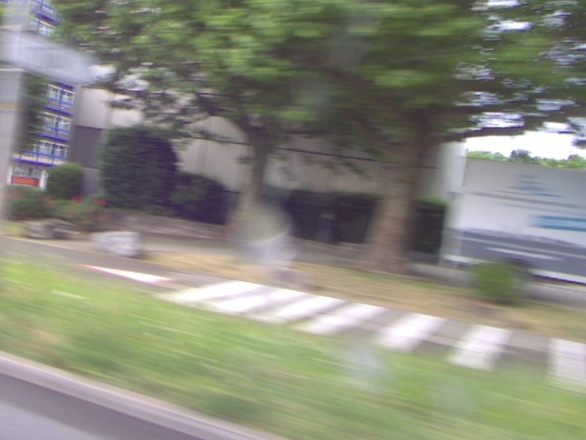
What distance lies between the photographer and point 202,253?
15.5 m

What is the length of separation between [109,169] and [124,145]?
2.92 feet

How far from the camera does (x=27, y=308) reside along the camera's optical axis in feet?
20.0

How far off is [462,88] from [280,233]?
8842mm

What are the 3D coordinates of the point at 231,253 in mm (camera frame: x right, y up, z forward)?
(-1493, -770, 16221)

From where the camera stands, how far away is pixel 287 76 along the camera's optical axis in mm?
11983

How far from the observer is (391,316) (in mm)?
10297

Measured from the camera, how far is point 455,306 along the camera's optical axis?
11735 mm

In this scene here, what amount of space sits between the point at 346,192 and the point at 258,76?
12.3 metres

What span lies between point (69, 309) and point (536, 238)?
10.4 metres

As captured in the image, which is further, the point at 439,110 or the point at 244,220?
the point at 244,220

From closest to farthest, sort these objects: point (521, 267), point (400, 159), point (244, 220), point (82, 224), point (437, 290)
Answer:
1. point (437, 290)
2. point (521, 267)
3. point (400, 159)
4. point (82, 224)
5. point (244, 220)

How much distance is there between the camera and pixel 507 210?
14.0 meters

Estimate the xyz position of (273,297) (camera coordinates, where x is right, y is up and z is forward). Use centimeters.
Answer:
(-32, -116, 1052)

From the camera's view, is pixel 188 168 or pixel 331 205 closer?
pixel 331 205

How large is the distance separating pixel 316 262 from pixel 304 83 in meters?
4.33

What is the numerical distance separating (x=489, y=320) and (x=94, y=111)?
20590 mm

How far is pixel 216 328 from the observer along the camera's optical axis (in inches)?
257

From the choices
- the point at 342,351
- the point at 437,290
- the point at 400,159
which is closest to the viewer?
the point at 342,351

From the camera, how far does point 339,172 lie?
76.2ft

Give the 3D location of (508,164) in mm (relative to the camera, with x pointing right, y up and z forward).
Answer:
(4048, 1039, 14020)

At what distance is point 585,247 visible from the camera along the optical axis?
44.9 ft
